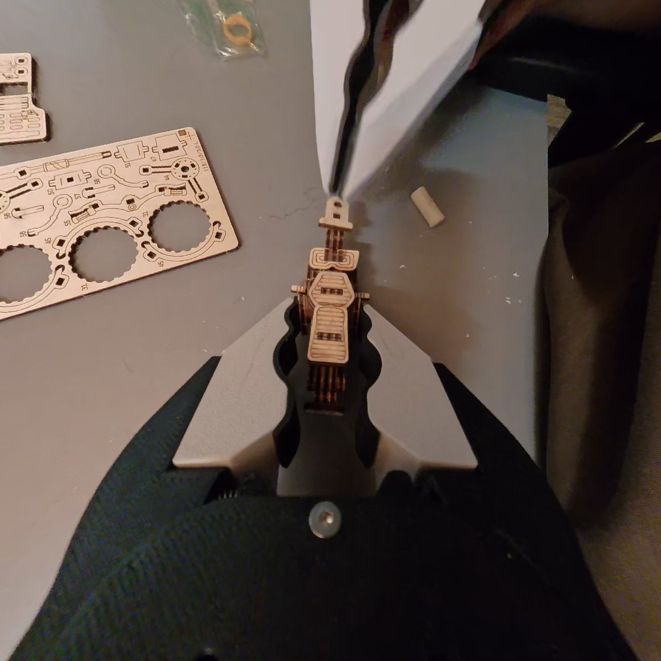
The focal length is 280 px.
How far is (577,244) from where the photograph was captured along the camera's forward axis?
0.17m

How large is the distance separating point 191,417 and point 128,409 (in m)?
0.09

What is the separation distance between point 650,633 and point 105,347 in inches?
9.84

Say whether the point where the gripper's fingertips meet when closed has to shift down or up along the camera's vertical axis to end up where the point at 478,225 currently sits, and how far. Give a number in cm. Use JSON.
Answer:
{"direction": "up", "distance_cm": 5.6}

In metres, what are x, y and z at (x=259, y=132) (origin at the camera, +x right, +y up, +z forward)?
(-0.047, 0.131, 0.184)

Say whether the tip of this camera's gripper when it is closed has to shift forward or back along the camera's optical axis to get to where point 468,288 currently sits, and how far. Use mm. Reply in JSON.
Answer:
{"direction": "forward", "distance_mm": 20}

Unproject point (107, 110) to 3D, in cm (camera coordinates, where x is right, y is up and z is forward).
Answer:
(-14.1, 13.8, 17.5)

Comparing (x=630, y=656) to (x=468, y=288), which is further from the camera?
(x=468, y=288)

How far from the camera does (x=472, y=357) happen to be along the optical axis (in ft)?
0.53

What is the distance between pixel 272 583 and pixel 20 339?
0.576 ft

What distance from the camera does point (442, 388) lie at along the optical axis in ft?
0.27

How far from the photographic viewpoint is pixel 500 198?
0.631 ft

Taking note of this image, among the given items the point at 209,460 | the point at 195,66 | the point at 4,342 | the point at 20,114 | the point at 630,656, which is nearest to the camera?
the point at 630,656

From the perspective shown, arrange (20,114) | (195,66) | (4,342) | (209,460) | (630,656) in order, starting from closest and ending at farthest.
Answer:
(630,656)
(209,460)
(4,342)
(20,114)
(195,66)

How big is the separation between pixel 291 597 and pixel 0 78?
0.989ft

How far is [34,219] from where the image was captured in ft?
0.49

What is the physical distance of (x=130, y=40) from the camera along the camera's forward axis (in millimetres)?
190

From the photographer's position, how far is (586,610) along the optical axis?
4.3 centimetres

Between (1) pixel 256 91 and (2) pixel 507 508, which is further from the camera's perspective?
(1) pixel 256 91

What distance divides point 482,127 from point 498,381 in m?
0.19

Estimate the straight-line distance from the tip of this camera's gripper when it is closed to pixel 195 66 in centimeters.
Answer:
19.5

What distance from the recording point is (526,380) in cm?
16.1

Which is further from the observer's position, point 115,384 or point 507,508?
point 115,384

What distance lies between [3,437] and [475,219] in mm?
281

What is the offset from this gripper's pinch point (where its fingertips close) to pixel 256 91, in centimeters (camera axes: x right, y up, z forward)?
(-5.1, 15.1, 3.9)

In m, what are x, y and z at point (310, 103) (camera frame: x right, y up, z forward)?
(-0.014, 0.159, 0.195)

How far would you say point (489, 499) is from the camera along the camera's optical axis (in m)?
0.06
